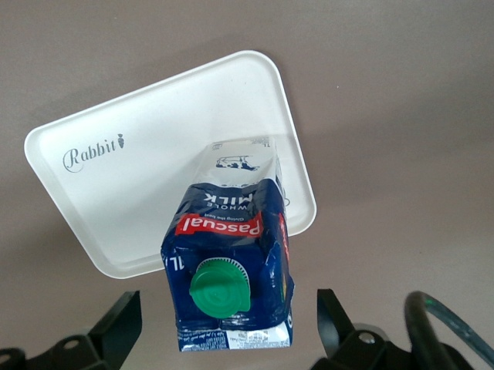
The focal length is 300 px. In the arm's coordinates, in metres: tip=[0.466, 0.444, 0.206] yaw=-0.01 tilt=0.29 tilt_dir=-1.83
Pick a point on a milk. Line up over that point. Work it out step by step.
Milk: at (231, 263)
Where the gripper would land: (229, 294)
Error right in the picture ≈ 0.001 m
Error up in the picture ≈ 0.017 m
Picture right, in the arm's axes = (cos(yaw), sin(yaw)) = (cos(-0.01), sin(-0.01)) = (1.000, -0.010)
Picture up, in the arm's axes = (-sin(yaw), cos(yaw)) = (0.010, 1.000)
Move = error right × picture right + error up × picture up = 0.001 × (1.000, -0.010) + 0.017 × (0.010, 1.000) = (0.001, 0.017) m
Goal = tip + move = (0.466, 0.444) + (0.001, 0.017) = (0.467, 0.461) m
Distance to move = √(0.001² + 0.017²) = 0.017 m
Lined up before moving (within 0.02 m)? 0.017 < 0.02, so yes
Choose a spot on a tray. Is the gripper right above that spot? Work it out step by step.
Tray: at (130, 193)
Where the gripper would land: (229, 294)
Error right in the picture ≈ -0.148 m
Error up in the picture ≈ -0.030 m (as if seen from straight overhead; perspective puts the point's pixel above the landing spot)
Picture right, in the arm's axes = (cos(yaw), sin(yaw)) = (cos(-0.01), sin(-0.01)) = (1.000, -0.010)
Picture up, in the arm's axes = (-sin(yaw), cos(yaw)) = (0.010, 1.000)
Move = error right × picture right + error up × picture up = -0.148 × (1.000, -0.010) + (-0.030) × (0.010, 1.000) = (-0.148, -0.029) m
Goal = tip + move = (0.466, 0.444) + (-0.148, -0.029) = (0.318, 0.415) m
Distance to move = √((-0.148)² + (-0.029)²) = 0.151 m
Lined up (within 0.02 m)? 0.151 ≥ 0.02, so no
